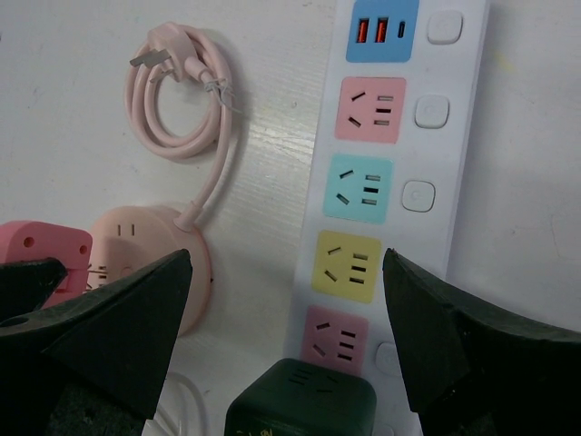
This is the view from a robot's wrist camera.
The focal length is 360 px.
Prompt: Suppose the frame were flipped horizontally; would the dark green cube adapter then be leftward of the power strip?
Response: no

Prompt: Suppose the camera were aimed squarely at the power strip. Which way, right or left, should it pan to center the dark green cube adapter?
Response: left

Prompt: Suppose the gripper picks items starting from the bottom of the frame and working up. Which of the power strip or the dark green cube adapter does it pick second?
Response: the power strip

